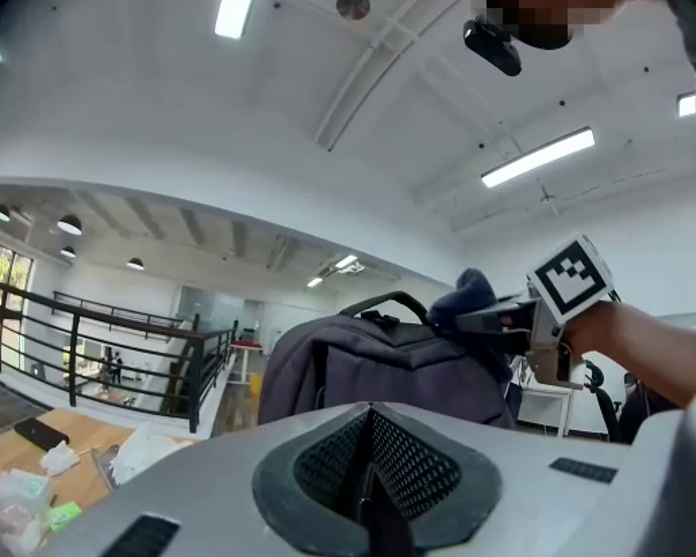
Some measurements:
the spot at (x=385, y=267) range from camera: 2.84 m
the spot at (x=247, y=334) distance to camera: 4.98 m
camera depth of the spot at (x=342, y=114): 2.02 m
the spot at (x=472, y=299) camera range: 0.23 m
the spot at (x=385, y=384) distance from viewpoint: 0.18 m
